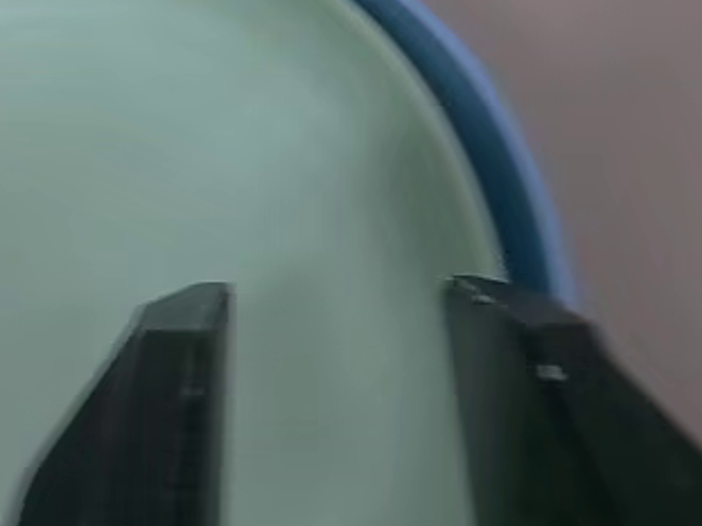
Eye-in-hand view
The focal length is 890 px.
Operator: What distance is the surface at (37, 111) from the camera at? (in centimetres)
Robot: 16.7 centimetres
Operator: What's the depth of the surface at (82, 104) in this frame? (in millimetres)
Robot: 166 millimetres
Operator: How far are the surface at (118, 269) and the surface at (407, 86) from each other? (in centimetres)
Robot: 6.0 centimetres
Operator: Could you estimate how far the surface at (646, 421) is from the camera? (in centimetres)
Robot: 7.8 centimetres
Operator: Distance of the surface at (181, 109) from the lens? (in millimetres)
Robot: 159 millimetres
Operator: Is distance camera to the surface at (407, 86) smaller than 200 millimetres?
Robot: Yes
